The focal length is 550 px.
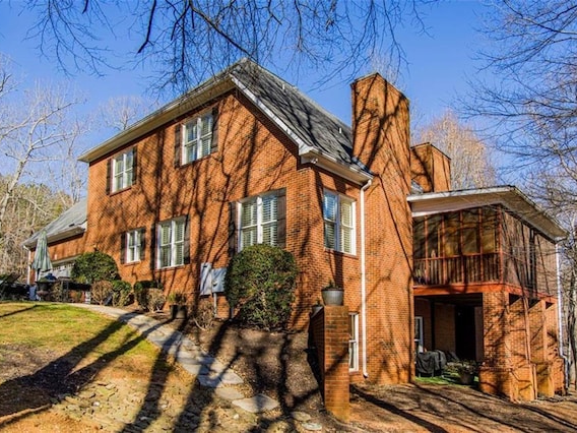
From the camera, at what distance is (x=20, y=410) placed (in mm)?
6855

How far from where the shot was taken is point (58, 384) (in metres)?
8.12

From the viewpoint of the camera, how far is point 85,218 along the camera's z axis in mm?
22922

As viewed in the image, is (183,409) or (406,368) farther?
(406,368)

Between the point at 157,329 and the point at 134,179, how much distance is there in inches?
313

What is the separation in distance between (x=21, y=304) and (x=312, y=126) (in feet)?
29.7

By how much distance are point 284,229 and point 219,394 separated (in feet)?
17.0

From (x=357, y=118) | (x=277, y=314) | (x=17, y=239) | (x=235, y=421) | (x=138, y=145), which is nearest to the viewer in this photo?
(x=235, y=421)

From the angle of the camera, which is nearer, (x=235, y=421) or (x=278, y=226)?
(x=235, y=421)

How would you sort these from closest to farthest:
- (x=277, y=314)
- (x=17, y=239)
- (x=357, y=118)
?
(x=277, y=314) < (x=357, y=118) < (x=17, y=239)

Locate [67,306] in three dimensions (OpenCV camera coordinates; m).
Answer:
(-5.75, 2.34, 14.45)

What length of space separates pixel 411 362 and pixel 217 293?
5.58 metres

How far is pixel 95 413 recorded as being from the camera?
738cm

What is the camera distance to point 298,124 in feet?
48.3

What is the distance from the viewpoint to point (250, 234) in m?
14.7

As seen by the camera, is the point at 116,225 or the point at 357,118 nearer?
the point at 357,118

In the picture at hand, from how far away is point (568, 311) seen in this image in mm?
24589

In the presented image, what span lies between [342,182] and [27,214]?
34176 millimetres

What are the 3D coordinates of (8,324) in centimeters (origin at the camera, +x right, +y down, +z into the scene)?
(-570, 220, 1132)

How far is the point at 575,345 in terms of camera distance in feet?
70.6

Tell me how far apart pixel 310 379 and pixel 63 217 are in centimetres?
2038

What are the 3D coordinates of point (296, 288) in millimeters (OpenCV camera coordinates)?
(177, 1663, 12843)

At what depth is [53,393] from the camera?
7667mm
